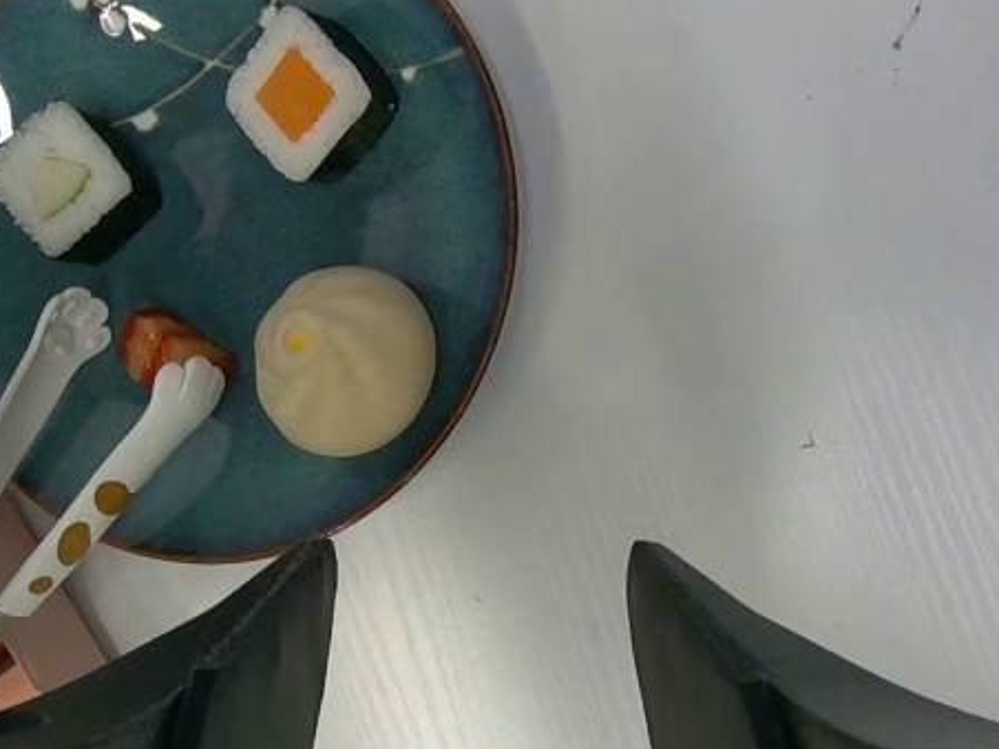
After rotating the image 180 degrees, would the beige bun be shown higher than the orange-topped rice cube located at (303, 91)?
yes
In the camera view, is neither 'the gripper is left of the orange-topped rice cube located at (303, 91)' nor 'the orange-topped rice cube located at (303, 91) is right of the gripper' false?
no
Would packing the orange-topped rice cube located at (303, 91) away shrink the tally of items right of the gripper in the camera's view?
no
